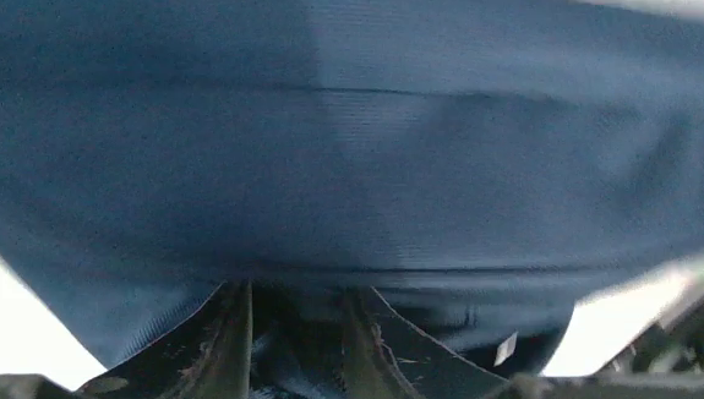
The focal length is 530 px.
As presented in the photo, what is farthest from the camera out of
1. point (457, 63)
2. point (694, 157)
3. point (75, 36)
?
point (694, 157)

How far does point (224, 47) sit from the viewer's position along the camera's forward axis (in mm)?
124

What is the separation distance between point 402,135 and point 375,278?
0.04 metres

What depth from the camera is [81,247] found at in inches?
4.94

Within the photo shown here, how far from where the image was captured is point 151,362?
0.08 metres

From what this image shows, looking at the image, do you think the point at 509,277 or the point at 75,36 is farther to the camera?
the point at 509,277

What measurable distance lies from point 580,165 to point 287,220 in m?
0.09

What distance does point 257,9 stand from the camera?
0.408ft

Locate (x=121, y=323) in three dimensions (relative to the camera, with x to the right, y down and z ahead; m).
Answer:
(-0.063, 0.034, 0.138)

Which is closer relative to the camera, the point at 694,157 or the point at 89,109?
the point at 89,109

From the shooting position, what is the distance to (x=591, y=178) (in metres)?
0.17

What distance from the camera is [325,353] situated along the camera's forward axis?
14.9 centimetres

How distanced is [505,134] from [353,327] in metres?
0.07

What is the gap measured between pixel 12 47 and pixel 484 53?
11.6cm

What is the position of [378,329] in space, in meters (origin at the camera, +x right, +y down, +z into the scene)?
(0.005, 0.025, 0.099)

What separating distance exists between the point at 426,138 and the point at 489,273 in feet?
0.14

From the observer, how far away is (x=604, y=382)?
1.39 inches

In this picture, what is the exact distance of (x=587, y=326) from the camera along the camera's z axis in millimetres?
324

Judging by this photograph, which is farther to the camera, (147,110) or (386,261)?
(386,261)

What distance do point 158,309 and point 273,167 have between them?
0.05 metres

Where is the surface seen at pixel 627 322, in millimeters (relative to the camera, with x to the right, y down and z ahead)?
(175, 79, 349)

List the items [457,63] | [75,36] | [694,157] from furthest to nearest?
[694,157]
[457,63]
[75,36]

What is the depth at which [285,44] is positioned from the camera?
12.8 centimetres
